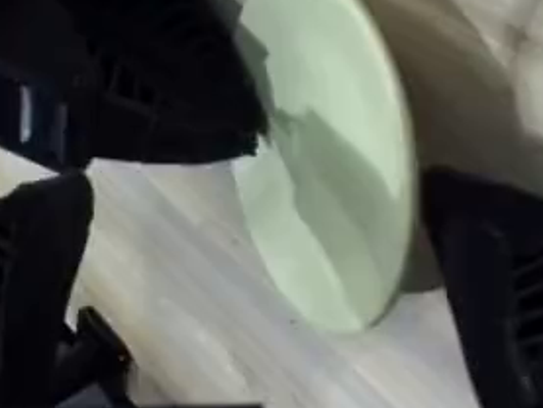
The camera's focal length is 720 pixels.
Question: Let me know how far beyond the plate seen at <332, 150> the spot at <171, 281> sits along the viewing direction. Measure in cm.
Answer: 14.8 centimeters behind.

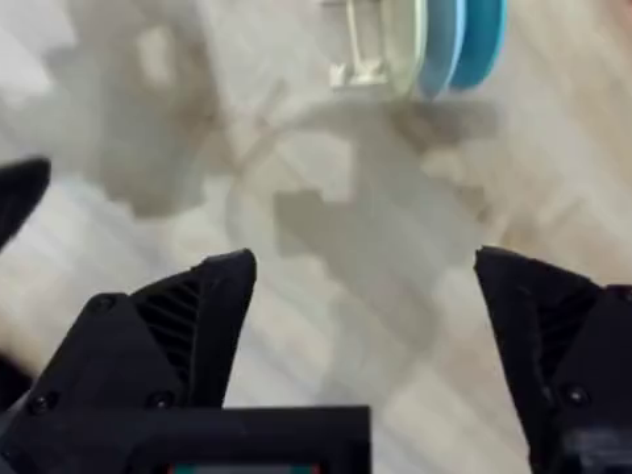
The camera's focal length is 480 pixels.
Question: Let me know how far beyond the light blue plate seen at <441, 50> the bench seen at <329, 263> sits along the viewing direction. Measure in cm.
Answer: 14.3 centimeters behind.

